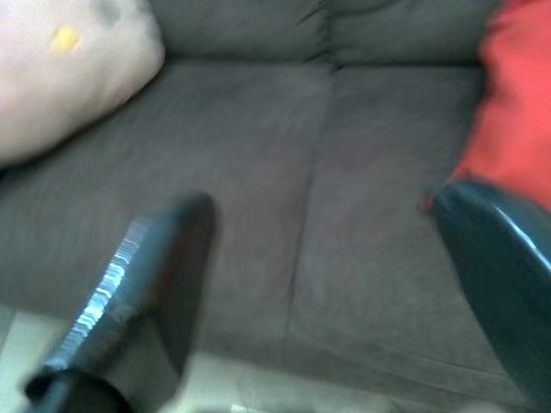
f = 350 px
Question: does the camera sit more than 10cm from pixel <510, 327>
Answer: no

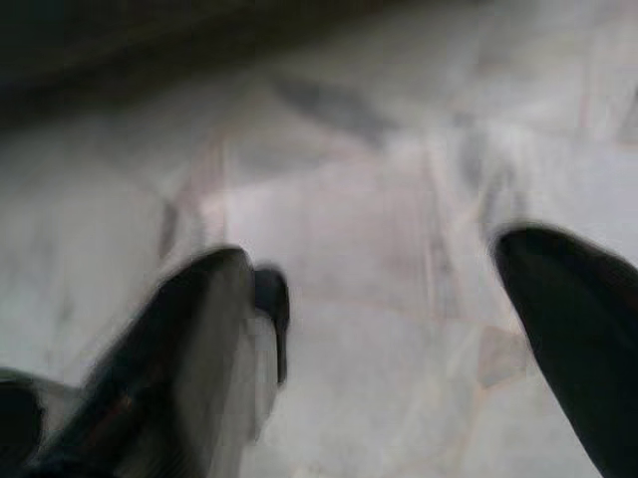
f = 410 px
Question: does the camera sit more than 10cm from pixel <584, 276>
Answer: no

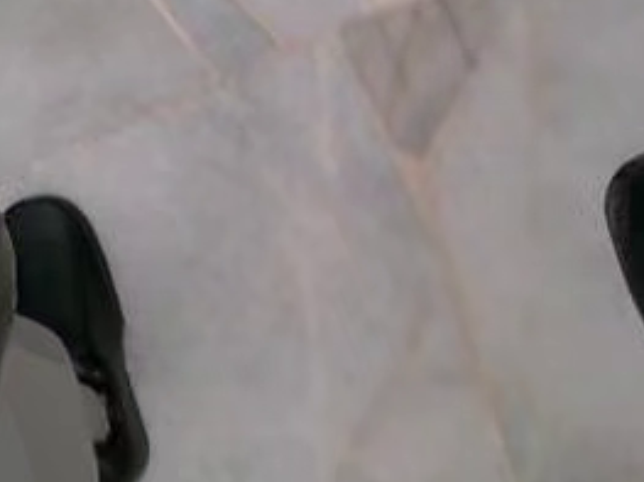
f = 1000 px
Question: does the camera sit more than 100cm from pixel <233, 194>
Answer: no

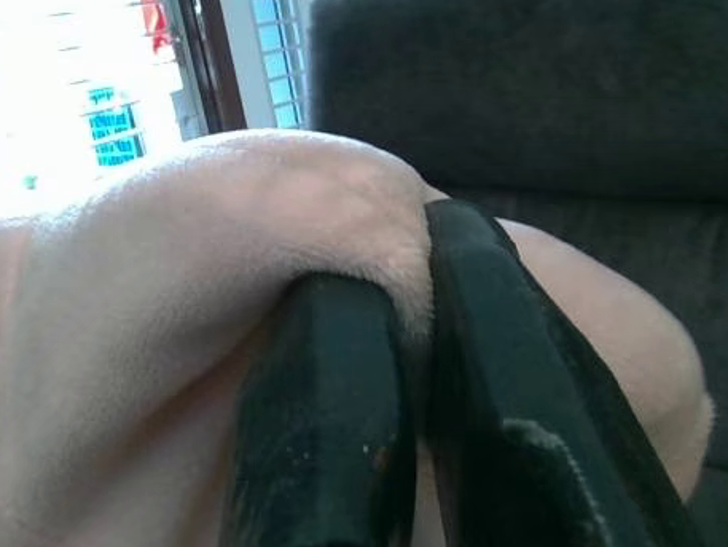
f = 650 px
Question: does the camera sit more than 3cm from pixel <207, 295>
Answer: yes

